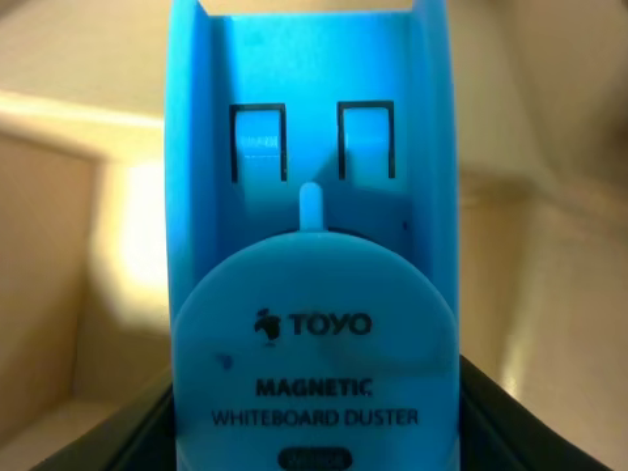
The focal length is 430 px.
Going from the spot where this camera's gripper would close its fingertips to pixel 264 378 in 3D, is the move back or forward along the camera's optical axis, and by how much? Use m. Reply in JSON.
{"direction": "back", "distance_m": 0.026}

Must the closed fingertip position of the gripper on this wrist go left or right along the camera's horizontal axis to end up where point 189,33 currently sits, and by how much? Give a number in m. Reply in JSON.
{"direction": "left", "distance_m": 0.025}

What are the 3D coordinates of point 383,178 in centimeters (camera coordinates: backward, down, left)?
(-8.6, -1.2, -1.4)

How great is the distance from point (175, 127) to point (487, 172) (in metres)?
0.180

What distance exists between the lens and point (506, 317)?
0.717ft

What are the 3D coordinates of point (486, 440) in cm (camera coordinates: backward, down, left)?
(-6.2, 3.0, -2.5)

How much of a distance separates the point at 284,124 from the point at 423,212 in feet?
0.107

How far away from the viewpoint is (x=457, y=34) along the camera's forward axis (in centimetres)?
21.4

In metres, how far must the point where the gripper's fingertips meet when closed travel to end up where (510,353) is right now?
0.162

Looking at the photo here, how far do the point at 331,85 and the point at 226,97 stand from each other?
0.070ft

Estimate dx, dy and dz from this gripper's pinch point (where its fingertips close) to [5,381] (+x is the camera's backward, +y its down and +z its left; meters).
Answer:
(-0.084, 0.026, 0.131)

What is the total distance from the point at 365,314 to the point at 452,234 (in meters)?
0.022

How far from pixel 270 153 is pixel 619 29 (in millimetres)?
224

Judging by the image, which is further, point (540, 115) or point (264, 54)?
point (540, 115)

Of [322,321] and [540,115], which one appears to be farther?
[540,115]

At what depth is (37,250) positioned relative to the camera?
0.185 meters

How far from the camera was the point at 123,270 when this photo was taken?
0.227 meters

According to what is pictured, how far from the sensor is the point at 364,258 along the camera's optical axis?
68 millimetres

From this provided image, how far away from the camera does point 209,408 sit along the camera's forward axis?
7.0 cm

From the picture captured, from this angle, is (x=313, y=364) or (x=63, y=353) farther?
(x=63, y=353)

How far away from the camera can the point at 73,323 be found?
0.222m

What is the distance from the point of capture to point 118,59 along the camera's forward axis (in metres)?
0.223

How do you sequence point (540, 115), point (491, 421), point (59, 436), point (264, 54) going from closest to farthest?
point (491, 421), point (264, 54), point (59, 436), point (540, 115)

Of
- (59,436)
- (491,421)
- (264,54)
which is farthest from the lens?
(59,436)

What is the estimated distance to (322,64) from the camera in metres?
0.085

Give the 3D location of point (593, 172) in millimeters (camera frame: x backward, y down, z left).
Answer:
(-213, -33, -144)
